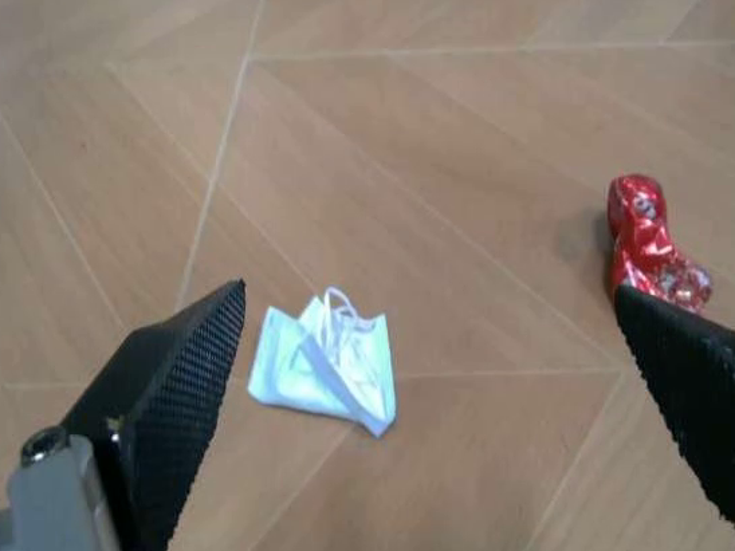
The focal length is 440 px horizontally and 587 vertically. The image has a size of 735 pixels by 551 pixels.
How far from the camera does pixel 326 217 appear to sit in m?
0.47

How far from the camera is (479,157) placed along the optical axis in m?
0.51

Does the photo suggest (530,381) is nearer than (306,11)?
Yes

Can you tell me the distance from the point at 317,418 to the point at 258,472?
0.183 ft

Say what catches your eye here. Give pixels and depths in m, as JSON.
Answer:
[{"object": "red crushed wrapper", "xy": [653, 243], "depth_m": 0.374}, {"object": "crumpled pale wad", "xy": [326, 359], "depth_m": 0.344}]

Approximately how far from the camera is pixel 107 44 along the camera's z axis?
67.7 cm

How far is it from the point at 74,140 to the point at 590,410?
25.04 inches

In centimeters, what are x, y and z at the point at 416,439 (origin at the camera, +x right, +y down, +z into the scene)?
(4.0, 10.0, 35.0)

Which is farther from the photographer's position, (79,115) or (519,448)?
(79,115)

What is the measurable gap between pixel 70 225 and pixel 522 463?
1.640ft

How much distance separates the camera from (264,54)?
64.2cm

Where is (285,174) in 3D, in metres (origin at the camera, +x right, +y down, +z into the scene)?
(-0.095, -0.088, 0.511)

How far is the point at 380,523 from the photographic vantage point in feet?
1.05

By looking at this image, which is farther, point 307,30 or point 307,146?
point 307,30

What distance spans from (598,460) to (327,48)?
52.9 cm

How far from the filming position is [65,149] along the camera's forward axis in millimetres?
555

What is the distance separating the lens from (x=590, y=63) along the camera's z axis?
59.3 cm

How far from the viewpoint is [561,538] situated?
1.009 feet
